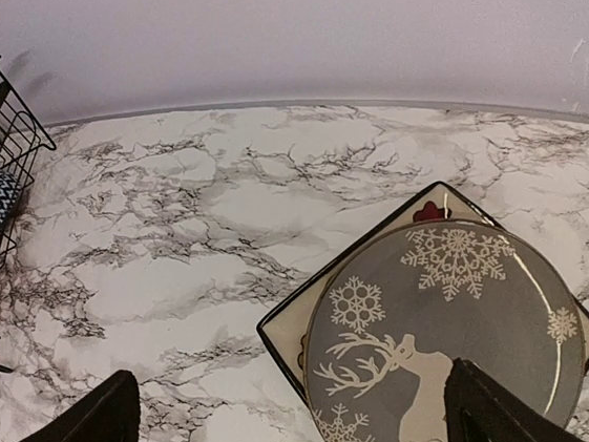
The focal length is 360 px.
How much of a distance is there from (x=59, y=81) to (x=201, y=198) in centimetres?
38.1

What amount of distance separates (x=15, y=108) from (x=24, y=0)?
0.305 m

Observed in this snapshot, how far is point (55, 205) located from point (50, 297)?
15.5 cm

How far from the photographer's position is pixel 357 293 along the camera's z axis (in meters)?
0.272

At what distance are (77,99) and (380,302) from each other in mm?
586

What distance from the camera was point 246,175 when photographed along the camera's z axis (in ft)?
1.290

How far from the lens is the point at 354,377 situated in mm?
242

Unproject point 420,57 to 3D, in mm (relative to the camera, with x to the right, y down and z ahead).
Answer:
(143, -183, 363)

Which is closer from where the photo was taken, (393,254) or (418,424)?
(418,424)

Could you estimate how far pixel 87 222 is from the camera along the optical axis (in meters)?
0.414

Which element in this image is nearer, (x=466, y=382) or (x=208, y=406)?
(x=466, y=382)

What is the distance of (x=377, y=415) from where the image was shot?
8.82 inches

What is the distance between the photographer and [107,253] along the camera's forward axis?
380mm

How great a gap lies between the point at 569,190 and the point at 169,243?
42.5cm

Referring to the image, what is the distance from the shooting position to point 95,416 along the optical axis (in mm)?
70

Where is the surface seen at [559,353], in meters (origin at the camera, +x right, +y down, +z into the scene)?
(0.195, 0.098, 0.205)

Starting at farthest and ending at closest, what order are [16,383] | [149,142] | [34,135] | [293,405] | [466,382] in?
[34,135], [149,142], [16,383], [293,405], [466,382]

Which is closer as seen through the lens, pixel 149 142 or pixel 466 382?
pixel 466 382

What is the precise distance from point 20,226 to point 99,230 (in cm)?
18.9

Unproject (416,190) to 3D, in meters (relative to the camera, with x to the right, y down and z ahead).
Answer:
(0.118, -0.029, 0.337)

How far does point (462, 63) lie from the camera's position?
354 mm

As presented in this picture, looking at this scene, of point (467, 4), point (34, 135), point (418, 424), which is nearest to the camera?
point (418, 424)

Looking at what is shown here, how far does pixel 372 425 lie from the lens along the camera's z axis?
220 mm
